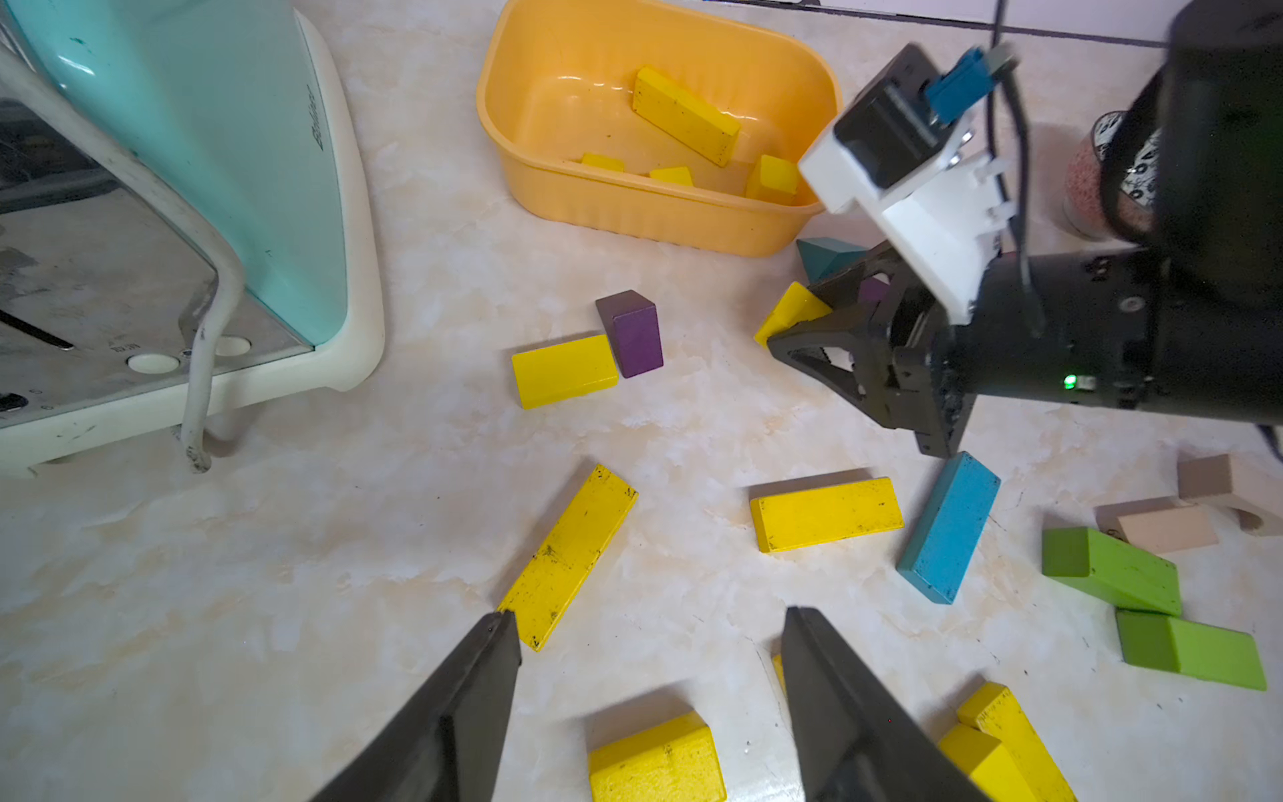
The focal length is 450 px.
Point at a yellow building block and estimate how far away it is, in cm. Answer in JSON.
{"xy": [545, 589], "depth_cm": 23.2}
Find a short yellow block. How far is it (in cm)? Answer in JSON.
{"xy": [688, 118], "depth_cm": 34.9}
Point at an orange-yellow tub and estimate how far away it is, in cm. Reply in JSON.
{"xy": [568, 54], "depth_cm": 35.5}
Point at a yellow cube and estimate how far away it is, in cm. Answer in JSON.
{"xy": [772, 179], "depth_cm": 33.2}
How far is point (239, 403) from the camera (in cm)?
22.7
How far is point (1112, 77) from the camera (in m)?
0.53
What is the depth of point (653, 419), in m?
0.29
